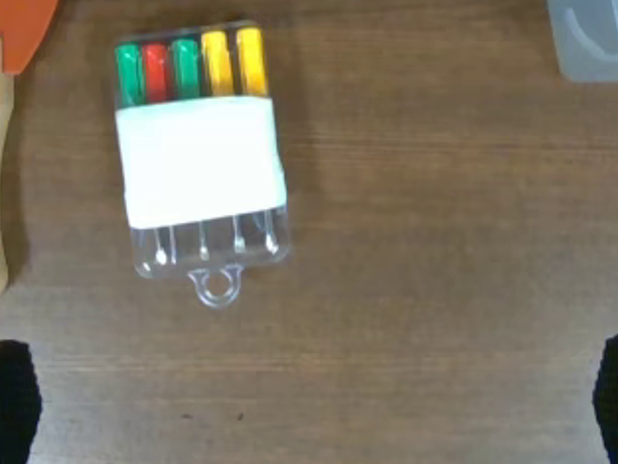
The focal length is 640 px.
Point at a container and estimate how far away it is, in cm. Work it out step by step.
Position in the image: (204, 176)
Endpoints: (184, 29), (220, 307)
Span in pixels = √((220 − 184)² + (307 − 29)²) = 280 px
True span ≈ 13.3 cm
Depth = focal length × true span / span in pixels = 640 × 13.3 / 280 = 30.4 cm
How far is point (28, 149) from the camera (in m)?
0.312
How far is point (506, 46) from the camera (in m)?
0.309
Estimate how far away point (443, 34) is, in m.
0.310
